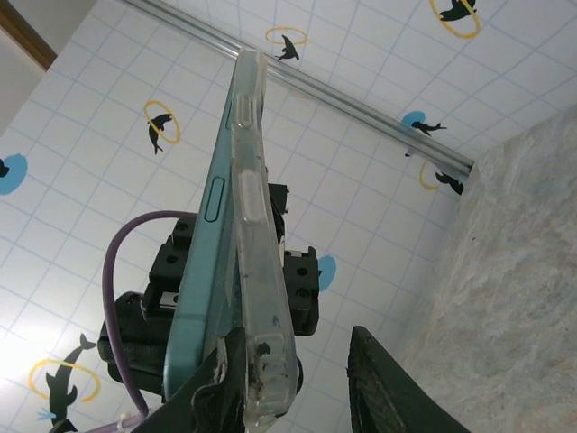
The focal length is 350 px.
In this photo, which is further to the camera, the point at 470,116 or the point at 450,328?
the point at 470,116

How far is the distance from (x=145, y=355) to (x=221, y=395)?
0.717 ft

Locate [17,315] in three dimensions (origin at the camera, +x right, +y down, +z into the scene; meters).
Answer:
(-0.548, 0.196, 0.697)

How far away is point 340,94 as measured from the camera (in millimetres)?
813

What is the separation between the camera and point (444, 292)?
0.635m

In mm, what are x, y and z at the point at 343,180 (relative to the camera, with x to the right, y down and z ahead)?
(119, -83, 813)

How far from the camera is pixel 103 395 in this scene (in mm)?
689

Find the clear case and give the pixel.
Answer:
(259, 271)

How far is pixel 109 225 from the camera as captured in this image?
74.3cm

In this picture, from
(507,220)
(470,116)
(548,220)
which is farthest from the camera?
(470,116)

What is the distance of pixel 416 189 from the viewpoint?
2.715 feet

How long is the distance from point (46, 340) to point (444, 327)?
0.752 meters

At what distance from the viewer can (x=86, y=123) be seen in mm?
771

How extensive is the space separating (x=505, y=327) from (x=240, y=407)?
47.5cm

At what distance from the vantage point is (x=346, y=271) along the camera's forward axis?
0.778 meters

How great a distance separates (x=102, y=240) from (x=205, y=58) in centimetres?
47.3

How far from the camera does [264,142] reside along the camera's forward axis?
0.808m

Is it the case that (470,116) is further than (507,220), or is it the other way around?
(470,116)

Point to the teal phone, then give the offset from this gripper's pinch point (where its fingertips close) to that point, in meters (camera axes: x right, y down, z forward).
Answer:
(200, 244), offset (-0.028, -0.027, 0.006)
